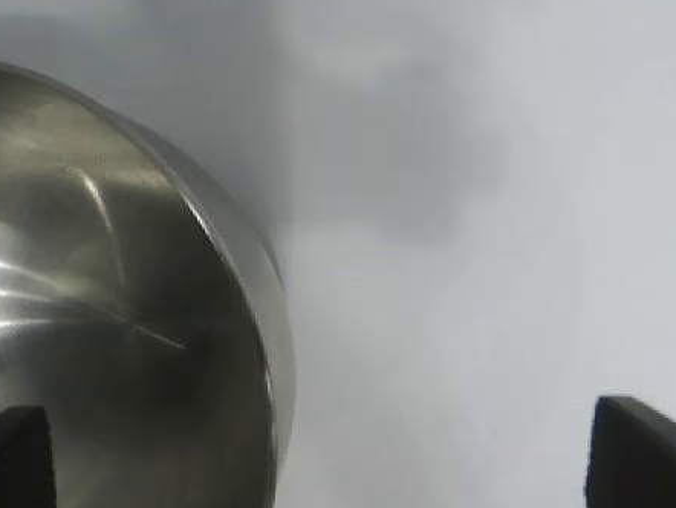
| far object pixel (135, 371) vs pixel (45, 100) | pixel (135, 371) |
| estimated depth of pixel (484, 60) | 11.0 inches |
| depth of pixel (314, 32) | 11.6 inches |
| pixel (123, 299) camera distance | 12.7 inches |
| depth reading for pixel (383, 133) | 11.4 inches |
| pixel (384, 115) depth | 11.4 inches |
